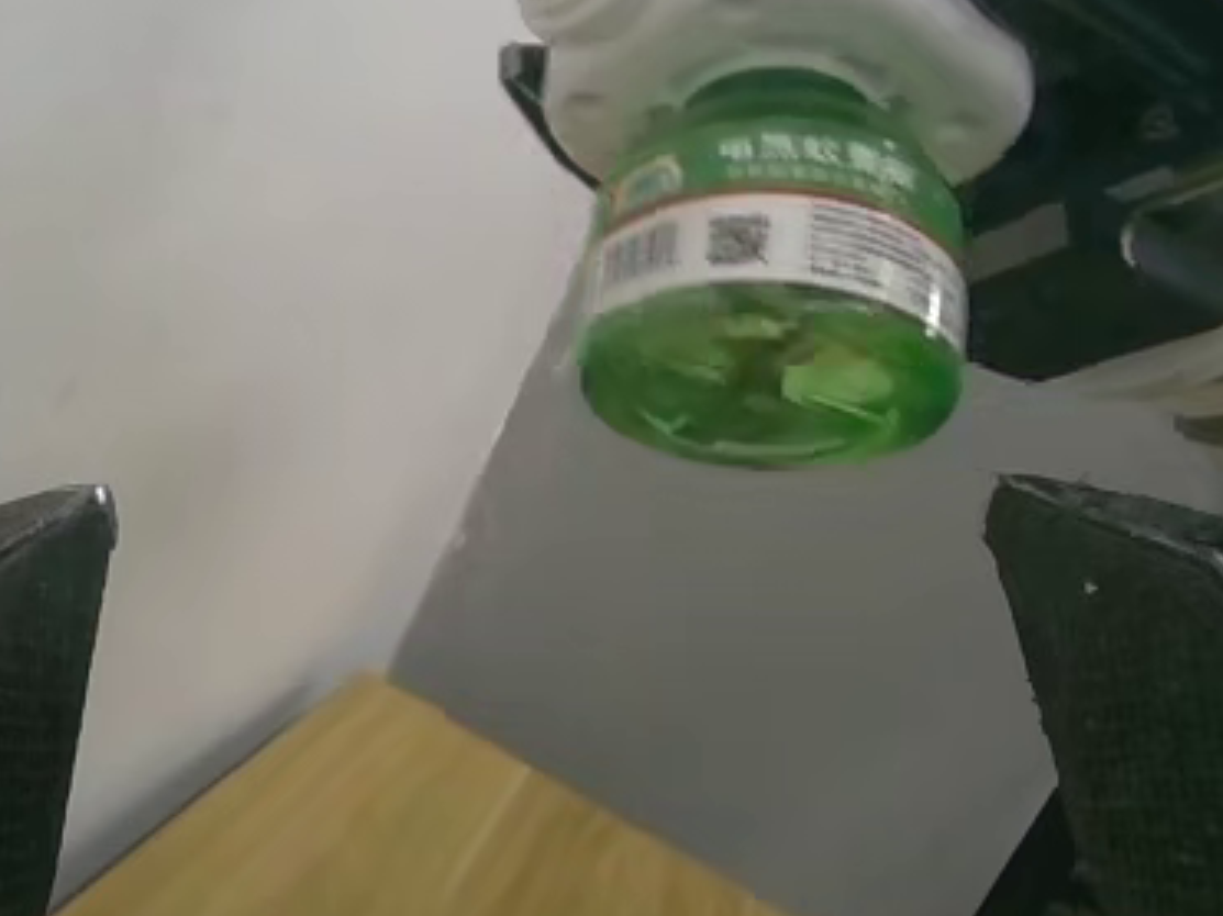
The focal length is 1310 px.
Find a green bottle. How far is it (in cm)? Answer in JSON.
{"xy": [769, 268], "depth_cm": 13.0}
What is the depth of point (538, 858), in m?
0.555
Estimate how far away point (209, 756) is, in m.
0.540
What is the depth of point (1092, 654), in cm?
8.9
